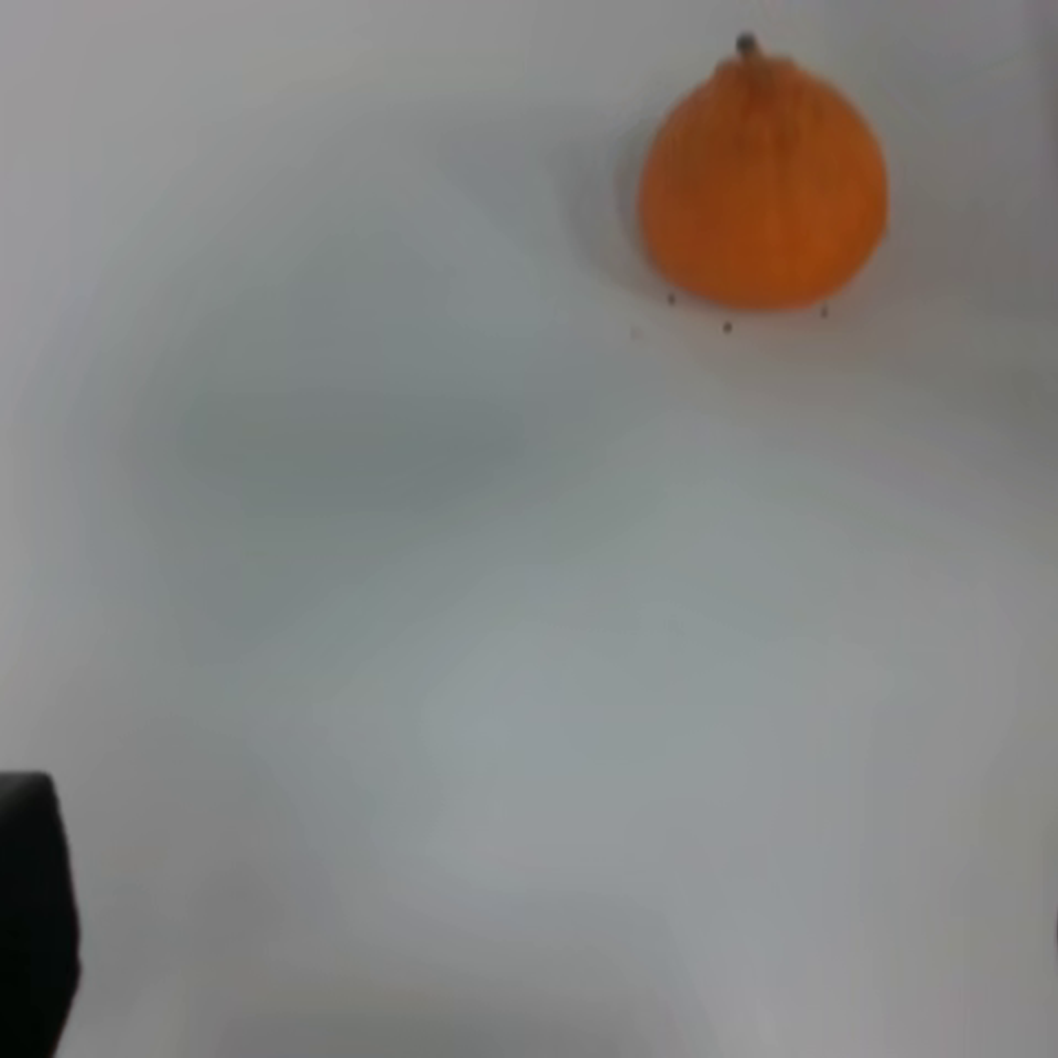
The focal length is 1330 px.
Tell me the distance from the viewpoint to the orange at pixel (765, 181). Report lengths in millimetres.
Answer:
roughly 414 millimetres
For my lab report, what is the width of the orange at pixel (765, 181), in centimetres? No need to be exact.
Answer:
roughly 8 centimetres
